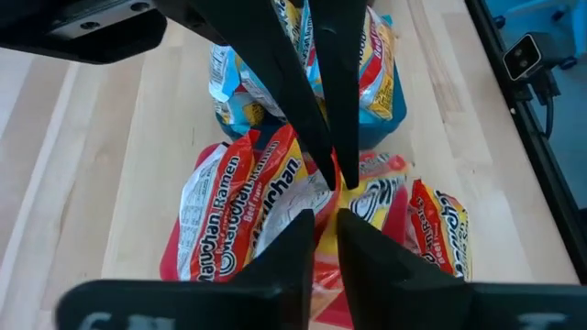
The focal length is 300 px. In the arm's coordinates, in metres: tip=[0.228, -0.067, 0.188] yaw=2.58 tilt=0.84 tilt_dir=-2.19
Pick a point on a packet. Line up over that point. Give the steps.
Packet: pixel (438, 216)
Spot straight below the gripper: (294, 283)
Offset right in the image ~ 0.107 m
Offset up in the image ~ 0.039 m
Image right, in the arm's axes = (cos(yaw), sin(yaw)) = (cos(2.58), sin(2.58)) = (-0.846, 0.533)
Image up, in the arm's axes = (-sin(yaw), cos(yaw)) = (-0.533, -0.846)
Move = offset right * image right + offset up * image up = 0.107 * (-0.846, 0.533) + 0.039 * (-0.533, -0.846) = (-0.111, 0.024) m
New position = tip + move = (0.228, -0.067) + (-0.111, 0.024) = (0.117, -0.043) m
Distance to move = sqrt((-0.111)**2 + 0.024**2) = 0.114 m
Lined up already (within 0.02 m)? 0.114 >= 0.02, so no
